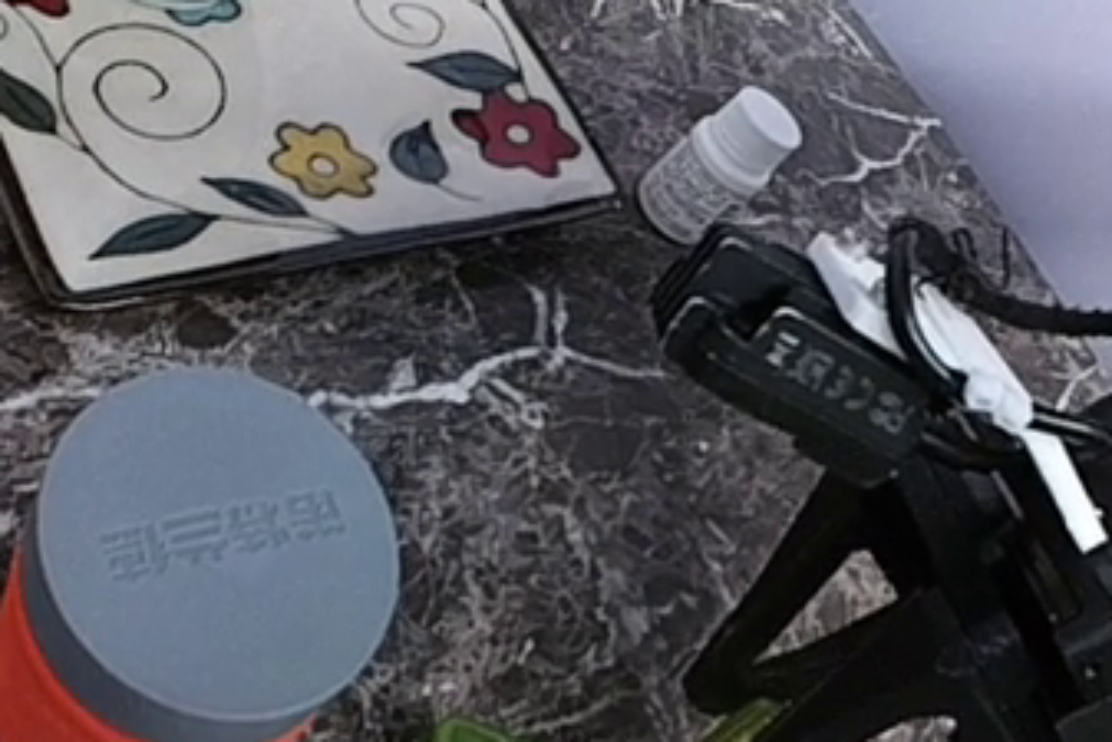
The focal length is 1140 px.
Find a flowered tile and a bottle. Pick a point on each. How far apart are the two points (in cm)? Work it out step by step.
Flowered tile: at (338, 117), depth ≈ 32.3 cm
Bottle: at (720, 166), depth ≈ 38.5 cm
Offset across the image ≈ 12.0 cm
Depth offset = 38.5 - 32.3 = 6.2 cm
Total distance = sqrt(offset across the image^2 + depth offset^2) = sqrt(12.0^2 + 6.2^2) = 13.5 cm
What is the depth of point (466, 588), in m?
0.294
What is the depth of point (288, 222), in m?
0.287
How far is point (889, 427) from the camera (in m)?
0.205
